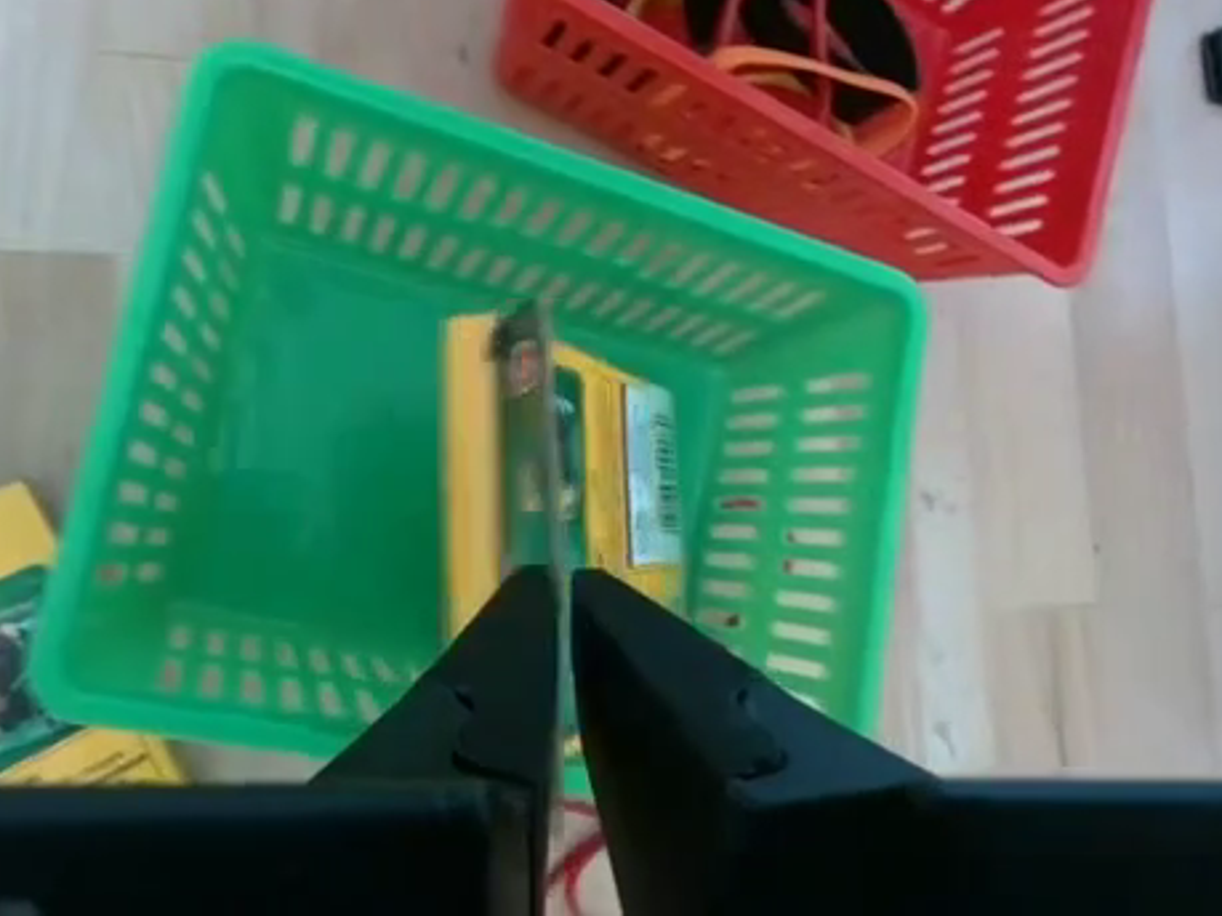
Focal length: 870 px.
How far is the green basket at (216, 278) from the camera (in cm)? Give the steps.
True size ≈ 14.9 cm
Edges: (109, 367), (890, 580)
Apparent size = √((890 − 109)² + (580 − 367)²) = 810 px
Distance from the camera = focal length × true size / apparent size = 870 × 14.9 / 810 = 16.0 cm
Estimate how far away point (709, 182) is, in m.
0.217
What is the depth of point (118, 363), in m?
0.133
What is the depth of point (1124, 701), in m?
0.259
